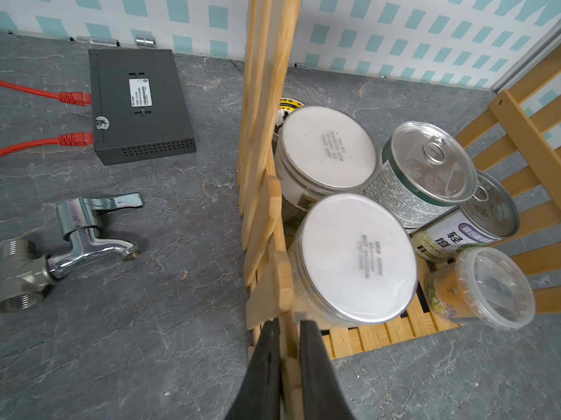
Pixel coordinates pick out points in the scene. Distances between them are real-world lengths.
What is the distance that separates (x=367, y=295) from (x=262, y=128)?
0.108 m

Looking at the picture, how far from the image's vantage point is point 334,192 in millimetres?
173

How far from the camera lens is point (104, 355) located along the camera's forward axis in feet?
0.661

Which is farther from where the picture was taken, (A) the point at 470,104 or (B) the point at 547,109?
(A) the point at 470,104

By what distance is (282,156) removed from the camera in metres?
0.180

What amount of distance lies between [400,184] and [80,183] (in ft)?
1.034

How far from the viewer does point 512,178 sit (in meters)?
0.243

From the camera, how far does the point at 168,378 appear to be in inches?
8.00

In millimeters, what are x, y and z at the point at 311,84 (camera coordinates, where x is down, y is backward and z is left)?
(-214, -418, -56)

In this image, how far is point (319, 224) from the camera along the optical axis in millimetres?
155

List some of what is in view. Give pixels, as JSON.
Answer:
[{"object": "shelf", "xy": [261, 109]}]

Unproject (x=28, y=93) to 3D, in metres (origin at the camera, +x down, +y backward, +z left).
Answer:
(-0.131, -0.288, 0.301)

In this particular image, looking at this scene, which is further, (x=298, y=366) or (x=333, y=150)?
(x=333, y=150)

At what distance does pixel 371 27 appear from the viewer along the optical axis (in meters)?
0.431

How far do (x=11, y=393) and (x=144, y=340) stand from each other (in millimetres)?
86

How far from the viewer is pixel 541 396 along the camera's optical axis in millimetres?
262

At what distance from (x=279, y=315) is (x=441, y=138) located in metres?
0.205

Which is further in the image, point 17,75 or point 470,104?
point 470,104
